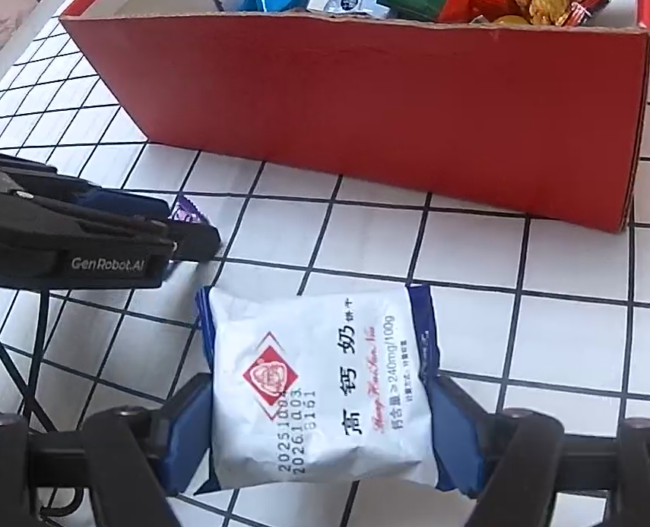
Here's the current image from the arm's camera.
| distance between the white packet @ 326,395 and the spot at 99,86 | 37.0 cm |
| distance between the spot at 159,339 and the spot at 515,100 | 19.4 cm |
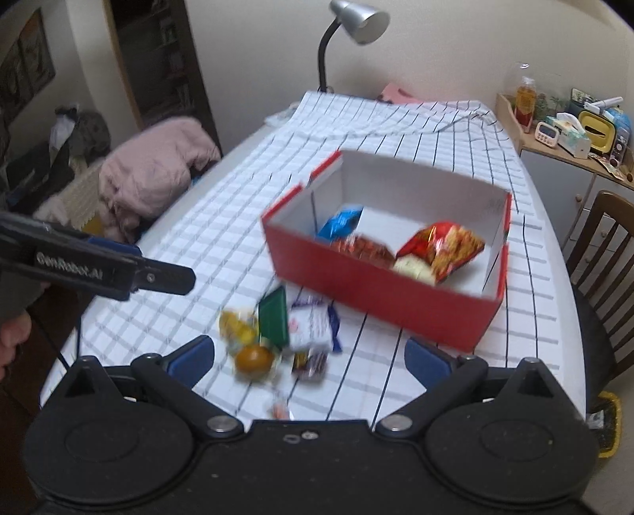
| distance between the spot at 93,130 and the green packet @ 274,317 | 204.1 cm |
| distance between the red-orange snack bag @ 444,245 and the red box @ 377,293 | 11.6 cm |
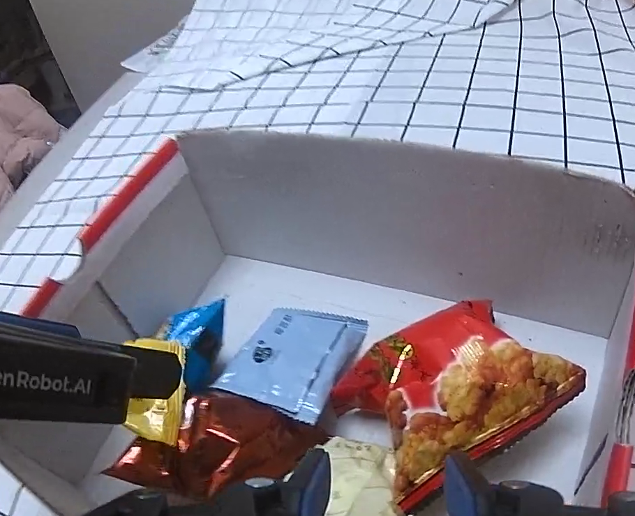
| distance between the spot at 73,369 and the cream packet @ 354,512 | 13.2 cm |
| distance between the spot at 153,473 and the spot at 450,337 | 15.6 cm |
